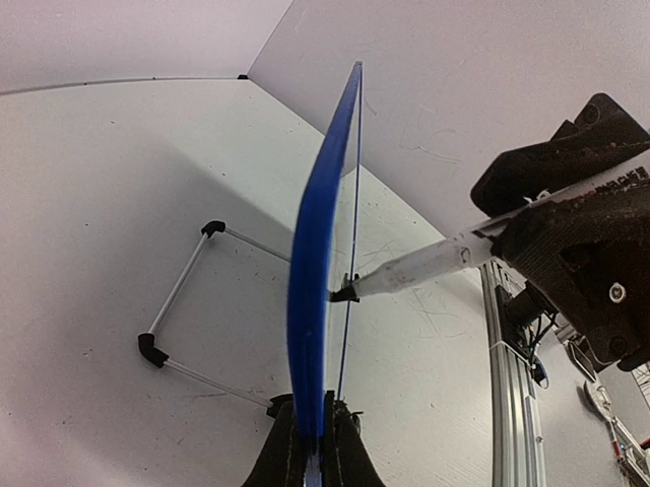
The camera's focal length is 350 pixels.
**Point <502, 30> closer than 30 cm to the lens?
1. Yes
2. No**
2.

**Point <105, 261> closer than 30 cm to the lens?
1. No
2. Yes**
2.

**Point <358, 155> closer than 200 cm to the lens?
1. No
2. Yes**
2.

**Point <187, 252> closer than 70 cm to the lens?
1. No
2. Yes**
2.

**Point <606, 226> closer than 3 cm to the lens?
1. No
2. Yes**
1.

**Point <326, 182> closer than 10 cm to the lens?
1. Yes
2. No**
1.

